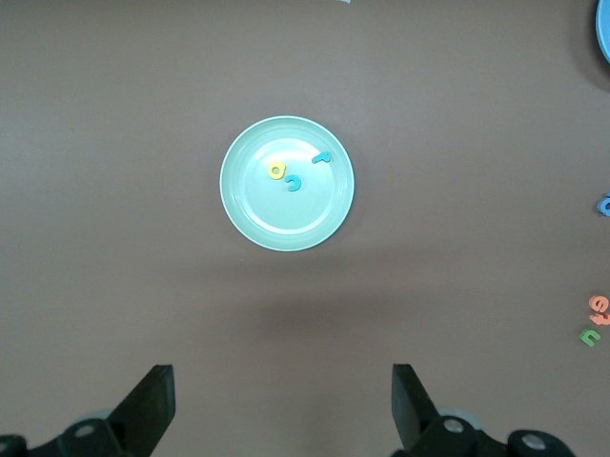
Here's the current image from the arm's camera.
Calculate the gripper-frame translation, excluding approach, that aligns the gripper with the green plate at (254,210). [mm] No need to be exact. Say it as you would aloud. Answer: Seventy-three millimetres left; sixty millimetres up.
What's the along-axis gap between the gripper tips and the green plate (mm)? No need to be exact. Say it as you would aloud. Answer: Four hundred eleven millimetres.
